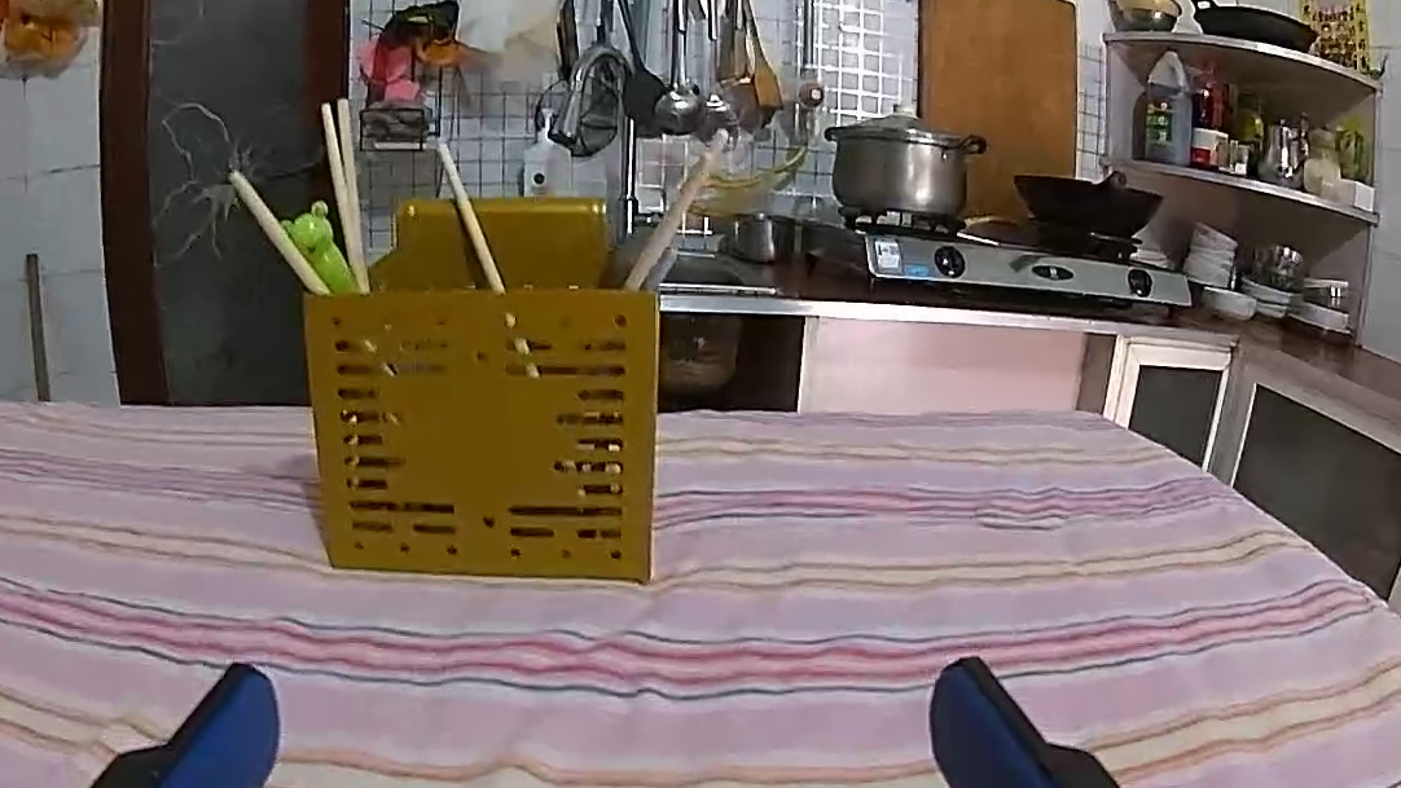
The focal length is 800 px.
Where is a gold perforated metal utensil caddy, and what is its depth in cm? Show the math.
Pixel: (488, 444)
Edges: (314, 426), (656, 436)
Apparent span = sqrt((656 - 314)^2 + (436 - 426)^2) = 342 px
True span: about 15.1 cm
Depth = focal length * true span / apparent span = 800 * 15.1 / 342 = 35.3 cm
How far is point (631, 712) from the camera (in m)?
0.262
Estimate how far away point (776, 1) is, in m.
1.465
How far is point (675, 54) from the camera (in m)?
1.433
